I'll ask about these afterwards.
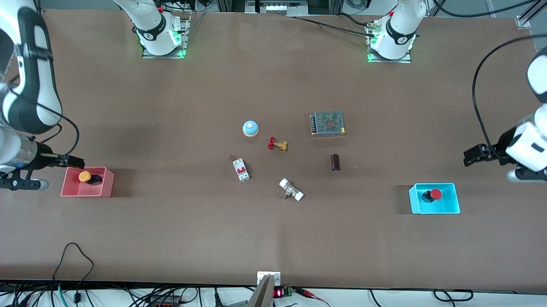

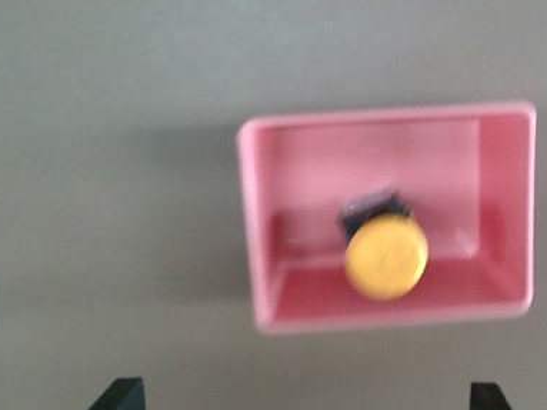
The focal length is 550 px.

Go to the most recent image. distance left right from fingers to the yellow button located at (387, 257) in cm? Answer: right: 3.0 cm
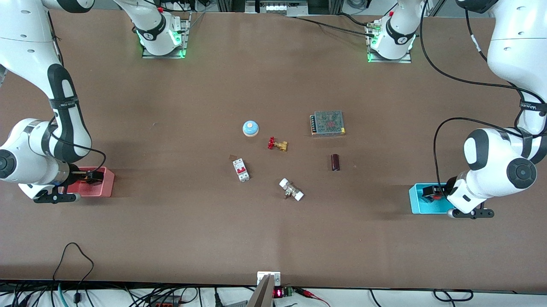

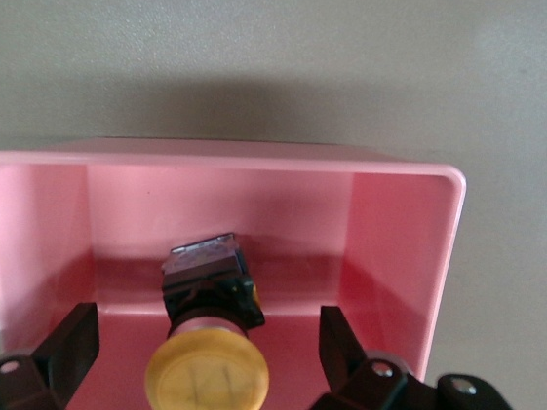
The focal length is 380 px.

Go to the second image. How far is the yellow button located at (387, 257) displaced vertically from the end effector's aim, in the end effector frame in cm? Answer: up: 1.7 cm
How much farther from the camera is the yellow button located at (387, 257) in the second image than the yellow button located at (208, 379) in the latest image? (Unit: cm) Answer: 15.6 cm
